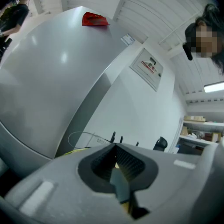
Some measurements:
the spot at pixel [71, 70] range from camera (mm)	184
range the spot at pixel [131, 152] to the spot at pixel [107, 136] (mm)	495
viewer distance to the spot at pixel [107, 136] (mm)	537
camera depth of the spot at pixel [64, 145] (mm)	557
point-to-point distance the spot at pixel [64, 145]–the spot at pixel [53, 125] (mm)	562
foreground pick, the spot at pixel [149, 112] vs the spot at pixel [91, 58]	spot at pixel [91, 58]
the spot at pixel [131, 152] observed depth (mm)	72
the spot at pixel [53, 125] distance from lens (mm)	182
